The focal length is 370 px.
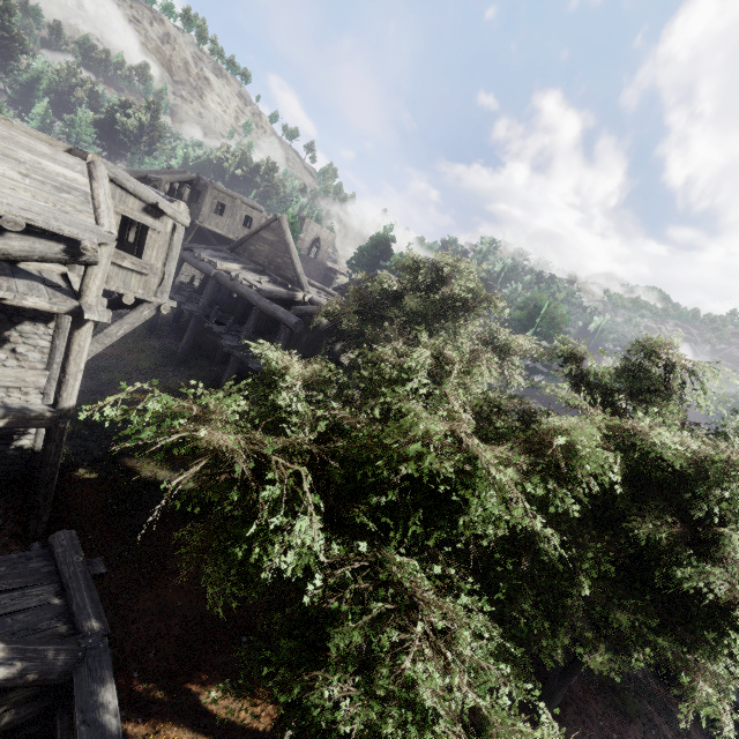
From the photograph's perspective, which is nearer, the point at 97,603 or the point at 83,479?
the point at 97,603

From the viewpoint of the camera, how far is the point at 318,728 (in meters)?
4.05

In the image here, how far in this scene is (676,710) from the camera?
10.7 m

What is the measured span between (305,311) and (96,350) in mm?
7271

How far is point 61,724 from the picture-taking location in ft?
14.2

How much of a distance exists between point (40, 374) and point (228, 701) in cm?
929

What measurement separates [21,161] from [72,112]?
79722 mm

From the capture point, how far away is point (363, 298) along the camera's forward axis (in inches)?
593

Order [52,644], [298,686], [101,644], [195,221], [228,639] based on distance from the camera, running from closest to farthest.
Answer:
[298,686]
[52,644]
[101,644]
[228,639]
[195,221]

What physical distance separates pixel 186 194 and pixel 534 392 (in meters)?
43.0

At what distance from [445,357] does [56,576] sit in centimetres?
724

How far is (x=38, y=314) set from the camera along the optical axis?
956 centimetres

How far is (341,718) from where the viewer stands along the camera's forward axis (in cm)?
381

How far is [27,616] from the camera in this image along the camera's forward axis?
5023 millimetres

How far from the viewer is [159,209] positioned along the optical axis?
1044 centimetres

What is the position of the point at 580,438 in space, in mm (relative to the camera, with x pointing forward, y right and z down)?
(4195, 2393, 780)

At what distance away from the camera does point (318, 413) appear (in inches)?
227

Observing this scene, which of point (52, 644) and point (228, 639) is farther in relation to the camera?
point (228, 639)

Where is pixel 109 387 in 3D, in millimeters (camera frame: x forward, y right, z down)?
(15773, -11115, 764)

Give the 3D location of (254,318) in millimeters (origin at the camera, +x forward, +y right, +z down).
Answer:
(16516, -5135, -2297)

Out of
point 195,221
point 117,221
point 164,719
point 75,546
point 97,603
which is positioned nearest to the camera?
point 97,603

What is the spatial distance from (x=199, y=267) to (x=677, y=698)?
1006 inches

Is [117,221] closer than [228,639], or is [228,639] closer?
[228,639]
